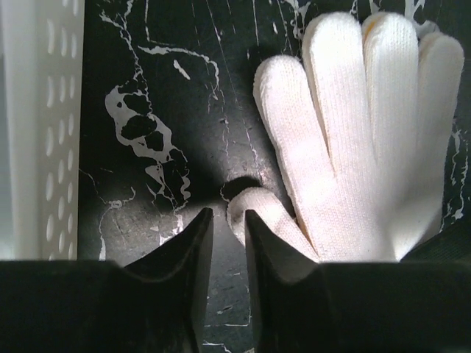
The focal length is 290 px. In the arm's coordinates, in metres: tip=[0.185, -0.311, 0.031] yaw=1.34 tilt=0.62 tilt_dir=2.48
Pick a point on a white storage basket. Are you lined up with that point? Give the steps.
White storage basket: pixel (41, 44)
Where the gripper would land if lowered vertically: (218, 200)
Offset right in the picture ≈ -0.062 m
Offset up in the picture ≈ 0.074 m
Picture right, in the arm's axes = (cos(yaw), sin(yaw)) = (cos(1.34), sin(1.34)) = (0.229, 0.973)
Picture up, in the arm's axes = (-sin(yaw), cos(yaw)) = (-0.973, 0.229)
Move = offset right × picture right + offset up × picture up = -0.062 × (0.229, 0.973) + 0.074 × (-0.973, 0.229) = (-0.086, -0.043) m
Goal = tip + move = (0.185, -0.311) + (-0.086, -0.043) = (0.099, -0.354) m
Distance to move = √((-0.086)² + (-0.043)²) = 0.096 m
Lined up (within 0.02 m)? 0.096 ≥ 0.02, so no
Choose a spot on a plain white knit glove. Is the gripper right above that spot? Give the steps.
Plain white knit glove: pixel (358, 123)
Where the gripper would land if lowered vertically: (218, 200)
Offset right in the picture ≈ 0.076 m
Offset up in the picture ≈ 0.044 m
Picture right, in the arm's axes = (cos(yaw), sin(yaw)) = (cos(1.34), sin(1.34)) = (0.229, 0.973)
Picture up, in the arm's axes = (-sin(yaw), cos(yaw)) = (-0.973, 0.229)
Move = offset right × picture right + offset up × picture up = 0.076 × (0.229, 0.973) + 0.044 × (-0.973, 0.229) = (-0.025, 0.084) m
Goal = tip + move = (0.185, -0.311) + (-0.025, 0.084) = (0.160, -0.227) m
Distance to move = √((-0.025)² + 0.084²) = 0.088 m
Lined up (within 0.02 m)? 0.088 ≥ 0.02, so no
